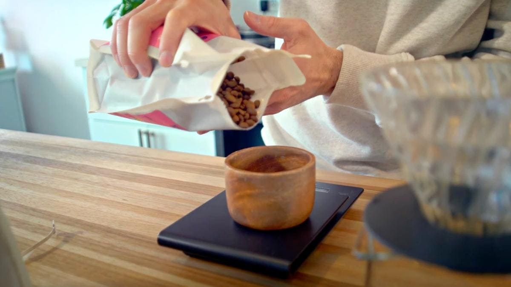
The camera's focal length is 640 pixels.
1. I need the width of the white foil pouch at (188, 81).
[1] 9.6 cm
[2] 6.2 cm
1
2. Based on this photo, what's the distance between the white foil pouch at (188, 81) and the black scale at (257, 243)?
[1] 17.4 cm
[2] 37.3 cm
1
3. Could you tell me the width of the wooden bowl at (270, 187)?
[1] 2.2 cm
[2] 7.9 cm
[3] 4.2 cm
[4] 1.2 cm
2
